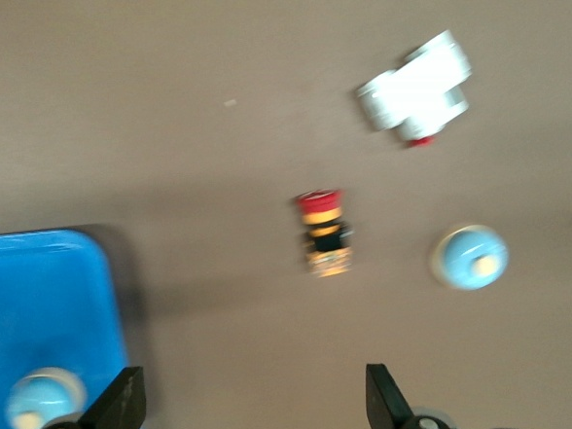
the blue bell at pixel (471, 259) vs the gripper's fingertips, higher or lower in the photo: Higher.
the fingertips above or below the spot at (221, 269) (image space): Below.
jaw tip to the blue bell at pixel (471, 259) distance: 10.7in.
